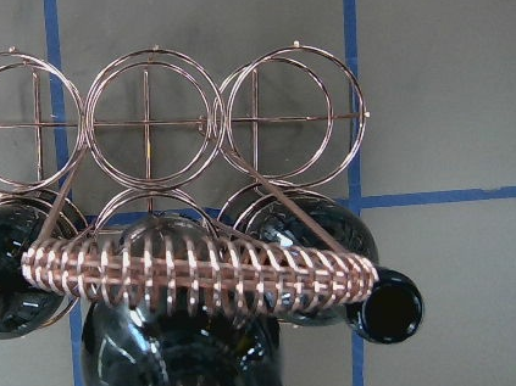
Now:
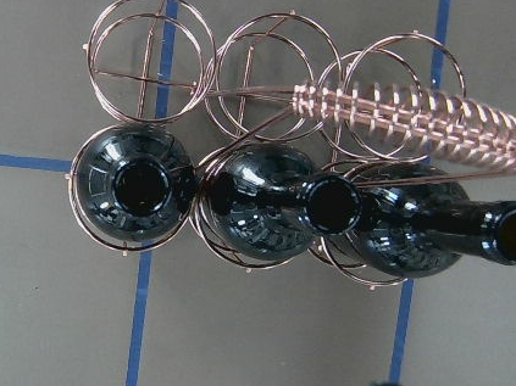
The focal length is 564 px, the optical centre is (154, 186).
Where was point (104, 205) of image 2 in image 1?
out of view
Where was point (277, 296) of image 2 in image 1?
hidden
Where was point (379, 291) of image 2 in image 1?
hidden
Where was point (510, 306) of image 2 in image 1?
[471, 295]
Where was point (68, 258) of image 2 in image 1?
out of view
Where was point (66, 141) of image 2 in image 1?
out of view
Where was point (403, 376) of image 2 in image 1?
out of view
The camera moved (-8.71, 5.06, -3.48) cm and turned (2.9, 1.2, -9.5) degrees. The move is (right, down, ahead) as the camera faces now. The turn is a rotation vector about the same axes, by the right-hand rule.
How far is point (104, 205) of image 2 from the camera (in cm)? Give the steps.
Match in image 1: out of view, so can't triangulate
Estimated depth ≈ 32.3 cm
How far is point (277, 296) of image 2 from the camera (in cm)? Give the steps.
Match in image 1: hidden, so can't triangulate
Estimated depth ≈ 50.7 cm
